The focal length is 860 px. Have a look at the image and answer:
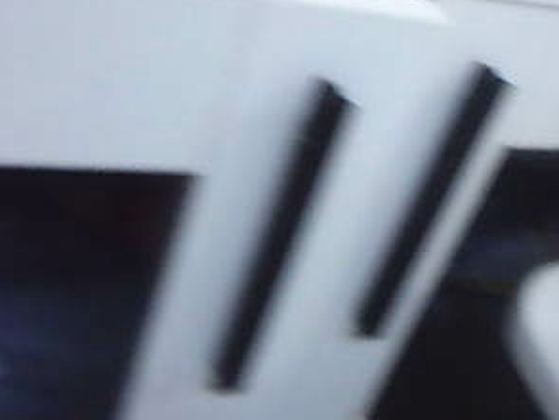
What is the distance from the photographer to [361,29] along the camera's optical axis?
0.31 metres

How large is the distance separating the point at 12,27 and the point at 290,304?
0.19 meters

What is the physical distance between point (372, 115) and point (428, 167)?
0.144ft

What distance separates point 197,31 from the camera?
29.0cm

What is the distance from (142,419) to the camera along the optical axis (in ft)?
1.40

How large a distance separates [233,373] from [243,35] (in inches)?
7.27

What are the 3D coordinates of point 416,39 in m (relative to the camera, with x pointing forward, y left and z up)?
(0.320, -0.051, 0.064)

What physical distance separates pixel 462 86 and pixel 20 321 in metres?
0.20

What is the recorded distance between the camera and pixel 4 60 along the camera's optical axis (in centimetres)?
27.8

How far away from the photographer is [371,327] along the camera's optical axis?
43.5 cm

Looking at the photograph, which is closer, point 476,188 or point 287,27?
point 287,27

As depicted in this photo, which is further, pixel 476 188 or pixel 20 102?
pixel 476 188

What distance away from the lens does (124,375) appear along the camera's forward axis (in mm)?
405

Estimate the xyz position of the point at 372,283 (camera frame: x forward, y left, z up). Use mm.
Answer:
(411, -44, -35)

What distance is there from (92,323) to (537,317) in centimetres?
18.3

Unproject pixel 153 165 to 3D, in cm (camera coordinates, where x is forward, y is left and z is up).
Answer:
(32.4, 4.5, 1.7)

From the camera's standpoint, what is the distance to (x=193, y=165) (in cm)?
33.0

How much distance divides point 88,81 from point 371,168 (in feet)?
0.41

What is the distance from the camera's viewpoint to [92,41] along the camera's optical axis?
0.28 m

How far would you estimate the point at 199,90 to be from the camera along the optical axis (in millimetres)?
307
